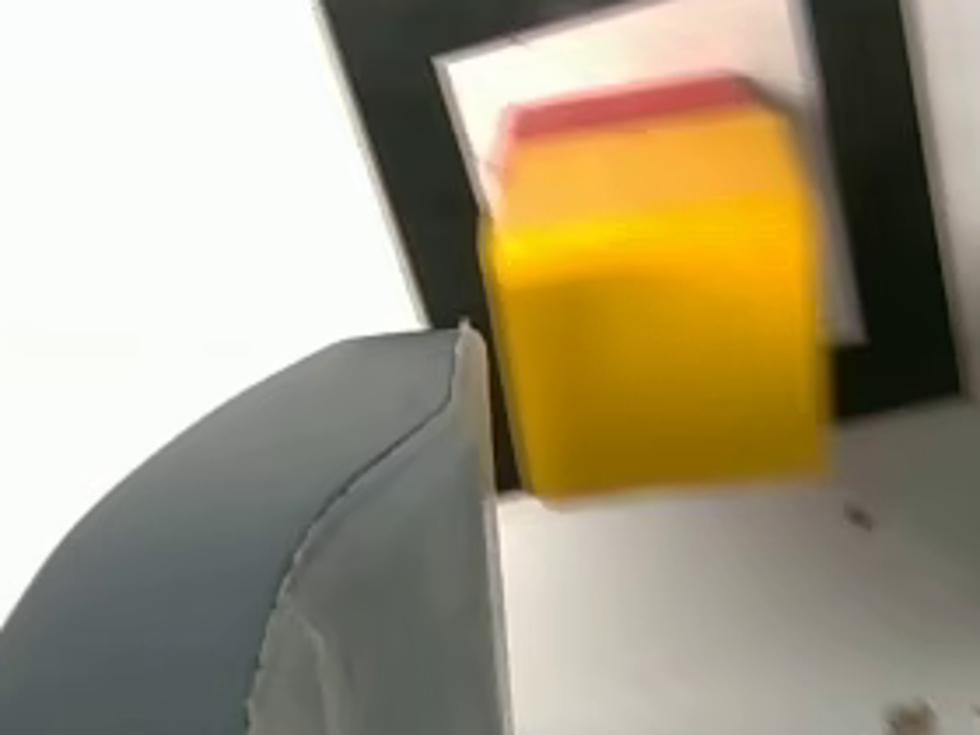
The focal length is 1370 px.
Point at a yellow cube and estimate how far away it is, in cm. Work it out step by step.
Pixel: (656, 299)
Endpoints: (490, 300), (822, 270)
Size in the image = sqrt((822 - 490)^2 + (300 - 270)^2) = 333 px
Actual size: about 4.1 cm
Distance from the camera = focal length * actual size / size in the image = 1370 * 4.1 / 333 = 16.9 cm
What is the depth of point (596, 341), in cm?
17.5
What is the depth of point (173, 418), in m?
0.282
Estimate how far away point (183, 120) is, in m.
0.250
